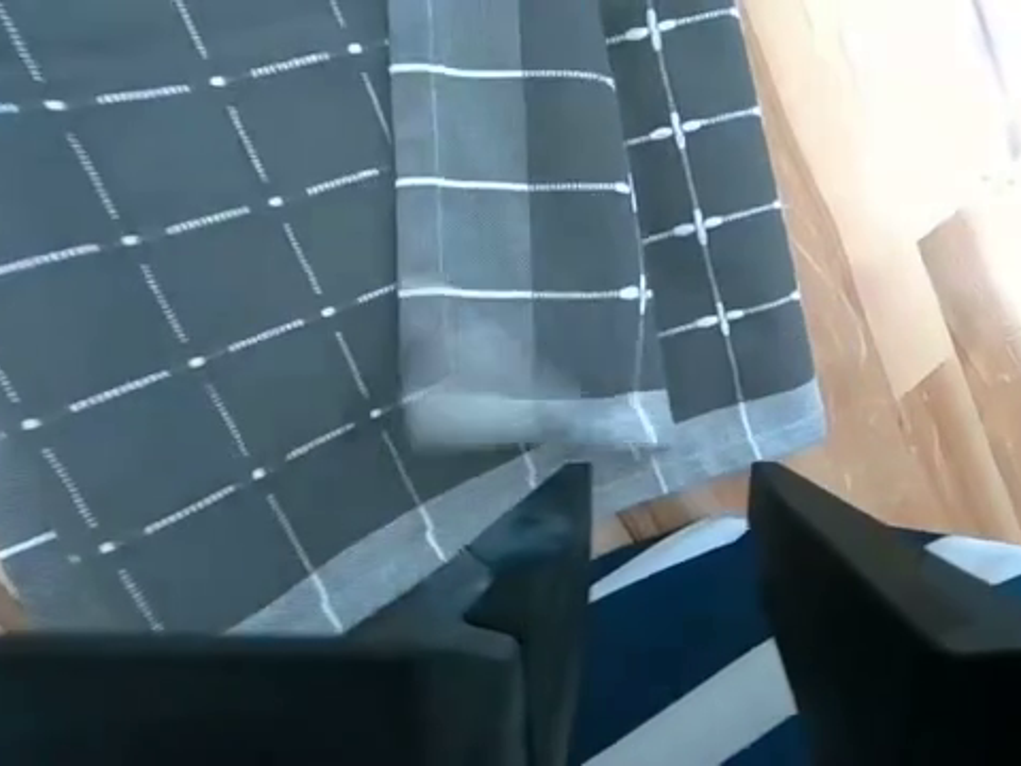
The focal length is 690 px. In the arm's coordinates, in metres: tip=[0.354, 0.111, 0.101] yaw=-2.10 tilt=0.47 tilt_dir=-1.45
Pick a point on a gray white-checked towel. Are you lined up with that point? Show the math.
Gray white-checked towel: at (362, 256)
Where the gripper would land: (516, 417)
Gap right in the image ≈ -0.042 m
Gap up in the image ≈ 0.046 m
Image right, in the arm's axes = (cos(yaw), sin(yaw)) = (cos(-2.10), sin(-2.10)) = (-0.505, -0.863)
Image up, in the arm's axes = (-sin(yaw), cos(yaw)) = (0.863, -0.505)
Move = gap right × image right + gap up × image up = -0.042 × (-0.505, -0.863) + 0.046 × (0.863, -0.505) = (0.061, 0.013) m
Goal = tip + move = (0.354, 0.111) + (0.061, 0.013) = (0.415, 0.124) m
Length of the move = √(0.061² + 0.013²) = 0.062 m
Lined up (within 0.02 m)? 0.062 ≥ 0.02, so no
